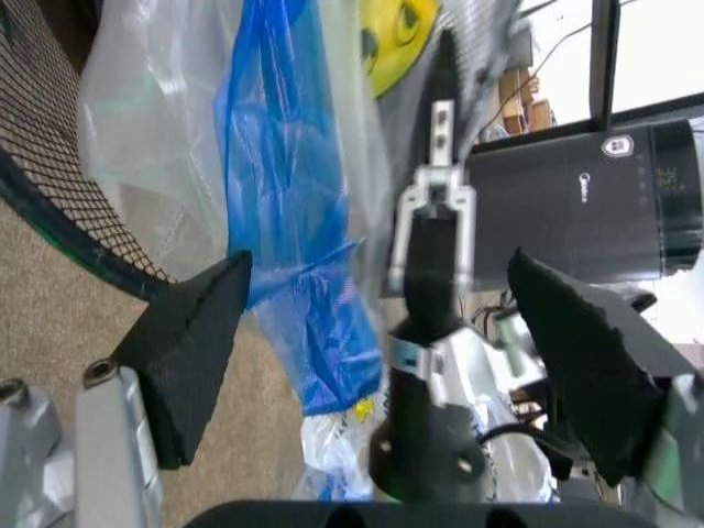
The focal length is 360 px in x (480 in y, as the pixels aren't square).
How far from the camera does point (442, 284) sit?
0.175 meters

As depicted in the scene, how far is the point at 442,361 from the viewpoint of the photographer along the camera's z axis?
0.187 metres

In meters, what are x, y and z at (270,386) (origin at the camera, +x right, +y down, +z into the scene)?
(-0.127, 0.143, 0.573)

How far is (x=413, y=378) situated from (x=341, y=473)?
0.491 meters

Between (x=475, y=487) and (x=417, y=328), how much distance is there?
6.9 cm

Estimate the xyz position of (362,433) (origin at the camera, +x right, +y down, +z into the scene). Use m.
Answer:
(0.025, 0.229, 0.658)

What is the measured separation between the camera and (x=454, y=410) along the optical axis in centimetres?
18.7

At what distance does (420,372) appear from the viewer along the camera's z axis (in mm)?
191

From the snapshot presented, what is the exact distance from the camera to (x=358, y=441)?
64.3 cm

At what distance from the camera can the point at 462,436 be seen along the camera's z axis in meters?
0.187

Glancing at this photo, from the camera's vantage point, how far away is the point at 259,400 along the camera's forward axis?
0.551m

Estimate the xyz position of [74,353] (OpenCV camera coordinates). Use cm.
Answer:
(-28.7, 6.7, 37.0)

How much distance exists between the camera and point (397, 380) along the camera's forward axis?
200 mm

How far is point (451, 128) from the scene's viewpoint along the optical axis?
0.196m
